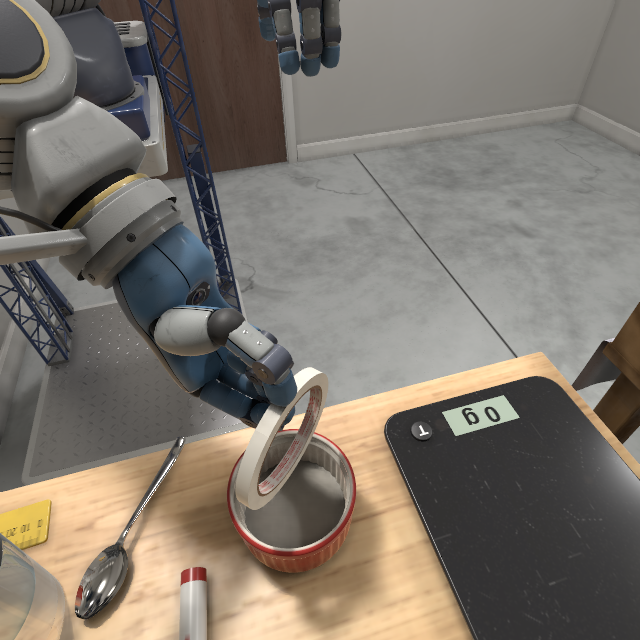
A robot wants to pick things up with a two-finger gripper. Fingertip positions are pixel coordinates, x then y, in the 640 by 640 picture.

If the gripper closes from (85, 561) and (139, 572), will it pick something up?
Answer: No

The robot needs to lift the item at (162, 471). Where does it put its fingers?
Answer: [[117, 495], [158, 554]]

